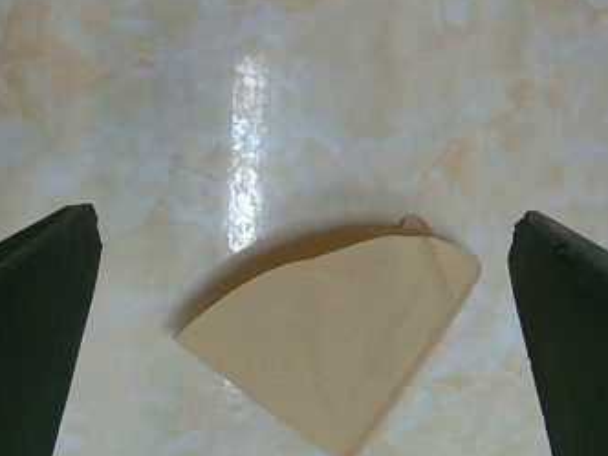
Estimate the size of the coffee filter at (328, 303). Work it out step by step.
Actual size ≈ 9.3 cm
Edge pixels: (256, 402), (387, 225)
Size in the image = √((387 - 256)² + (402 - 225)²) = 220 px
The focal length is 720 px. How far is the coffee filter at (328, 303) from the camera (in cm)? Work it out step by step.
Distance from the camera = focal length · actual size / size in the image = 720 · 9.3 / 220 = 30.4 cm
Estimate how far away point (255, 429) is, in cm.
30.5
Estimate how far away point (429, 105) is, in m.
0.33
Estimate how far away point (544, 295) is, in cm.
12.8
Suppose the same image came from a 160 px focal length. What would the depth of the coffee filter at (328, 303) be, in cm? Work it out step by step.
Distance from the camera = focal length · actual size / size in the image = 160 · 9.3 / 220 = 6.8 cm
